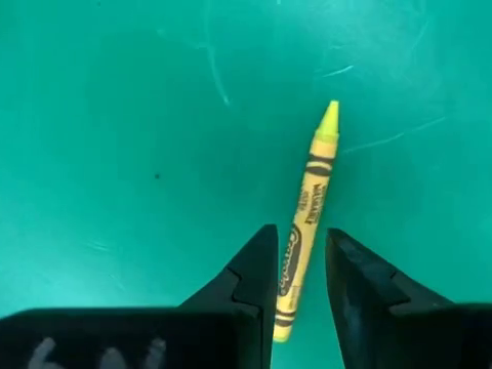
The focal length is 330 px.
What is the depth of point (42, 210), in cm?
12.4
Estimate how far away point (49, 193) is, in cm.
12.2
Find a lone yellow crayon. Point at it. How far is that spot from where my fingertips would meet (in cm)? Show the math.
Where the fingertips would meet: at (297, 242), depth: about 10.9 cm
Lone yellow crayon: at (308, 206), depth: about 11.3 cm
Ahead = object depth - fingertip depth = 11.3 - 10.9 = 0.4 cm
Right of the fingertips: about 0.4 cm
Down from the fingertips: about -1.1 cm
Total distance = sqrt(ahead^2 + right^2 + down^2) = sqrt(0.4^2 + 0.4^2 + (-1.1)^2) = 1.2 cm
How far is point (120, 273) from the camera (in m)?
0.13
